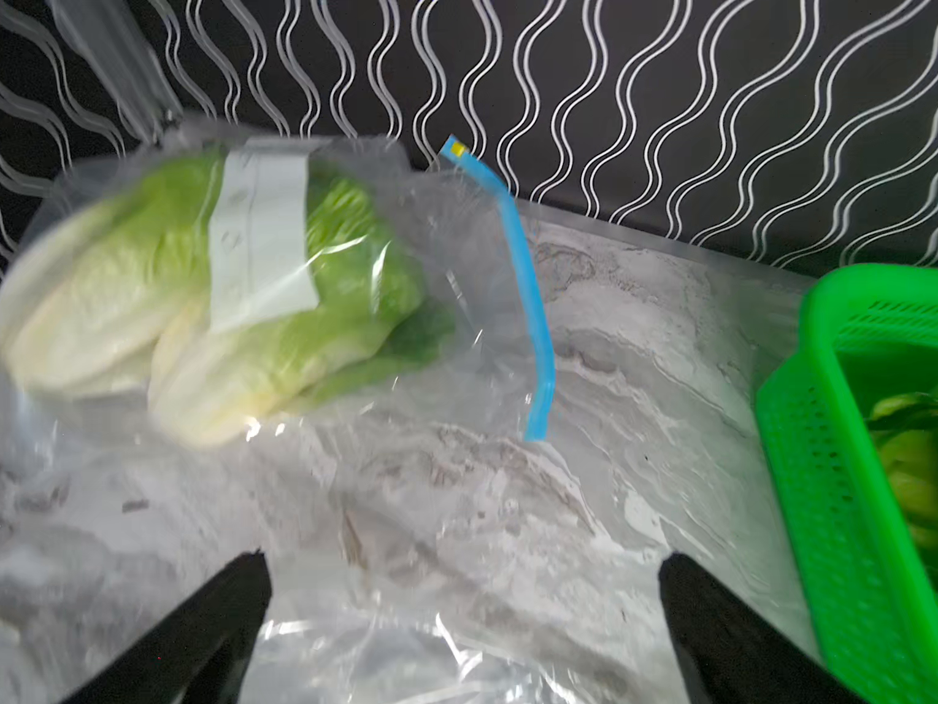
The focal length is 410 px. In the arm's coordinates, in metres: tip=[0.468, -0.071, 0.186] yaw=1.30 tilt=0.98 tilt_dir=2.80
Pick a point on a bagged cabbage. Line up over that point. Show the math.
Bagged cabbage: pixel (268, 280)
Where the gripper would land: (437, 589)
Gap right in the picture ≈ -0.098 m
Gap up in the picture ≈ 0.135 m
Picture right, in the arm's axes = (cos(yaw), sin(yaw)) = (cos(1.30), sin(1.30)) = (0.267, 0.964)
Picture up, in the arm's axes = (-sin(yaw), cos(yaw)) = (-0.964, 0.267)
Move = gap right × picture right + gap up × picture up = -0.098 × (0.267, 0.964) + 0.135 × (-0.964, 0.267) = (-0.156, -0.058) m
New position = tip + move = (0.468, -0.071) + (-0.156, -0.058) = (0.312, -0.129) m
Length of the move = √((-0.156)² + (-0.058)²) = 0.166 m
Lined up already (within 0.02 m)? 0.166 ≥ 0.02, so no
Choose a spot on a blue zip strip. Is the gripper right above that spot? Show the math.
Blue zip strip: pixel (456, 151)
Where the gripper would land: (437, 589)
Gap right in the picture ≈ 0.007 m
Gap up in the picture ≈ 0.348 m
Picture right, in the arm's axes = (cos(yaw), sin(yaw)) = (cos(1.30), sin(1.30)) = (0.267, 0.964)
Picture up, in the arm's axes = (-sin(yaw), cos(yaw)) = (-0.964, 0.267)
Move = gap right × picture right + gap up × picture up = 0.007 × (0.267, 0.964) + 0.348 × (-0.964, 0.267) = (-0.334, 0.100) m
New position = tip + move = (0.468, -0.071) + (-0.334, 0.100) = (0.134, 0.029) m
Length of the move = √((-0.334)² + 0.100²) = 0.349 m
Lined up (within 0.02 m)? 0.349 ≥ 0.02, so no
